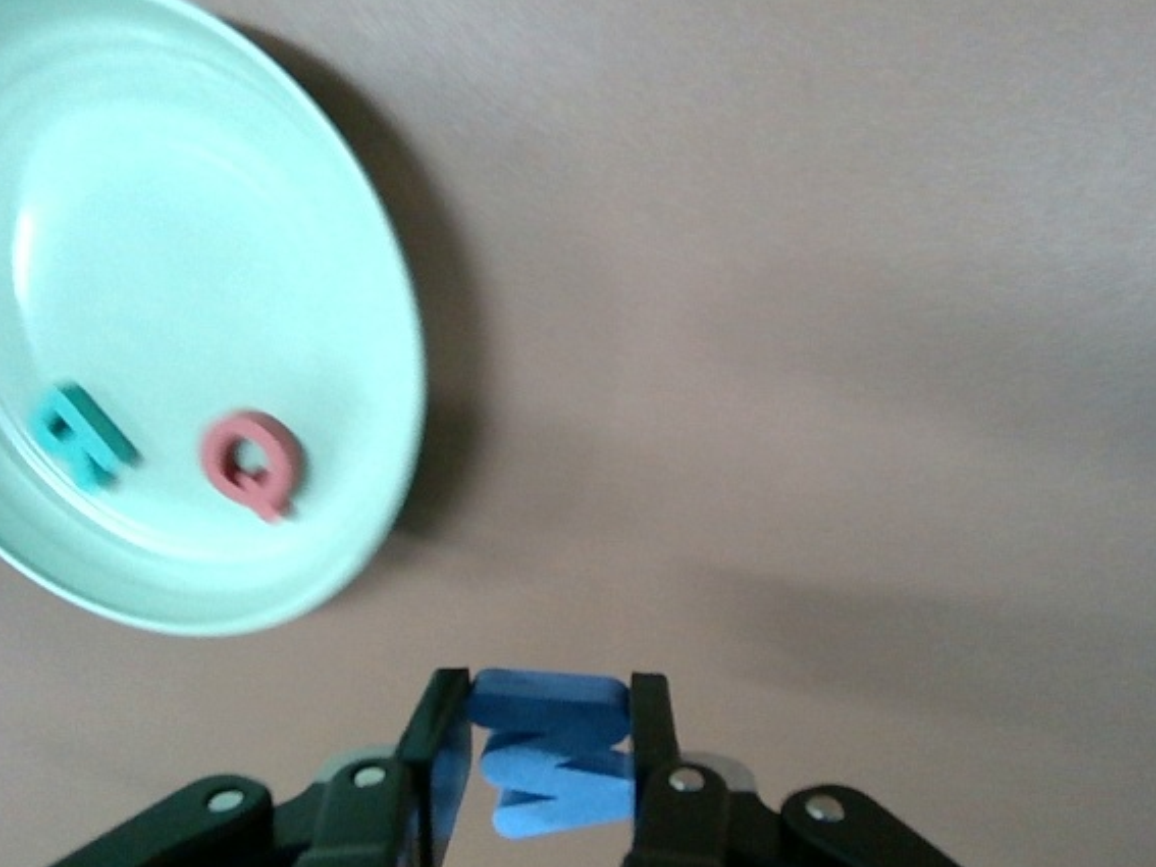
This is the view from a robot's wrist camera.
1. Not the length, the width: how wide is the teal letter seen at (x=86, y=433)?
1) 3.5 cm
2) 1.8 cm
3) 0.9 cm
1
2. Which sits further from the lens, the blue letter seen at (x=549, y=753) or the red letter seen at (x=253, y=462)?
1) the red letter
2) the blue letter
1
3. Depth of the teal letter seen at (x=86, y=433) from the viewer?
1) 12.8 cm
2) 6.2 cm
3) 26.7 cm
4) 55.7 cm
3
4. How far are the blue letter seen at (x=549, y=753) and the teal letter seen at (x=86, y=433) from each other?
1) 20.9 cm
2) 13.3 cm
1
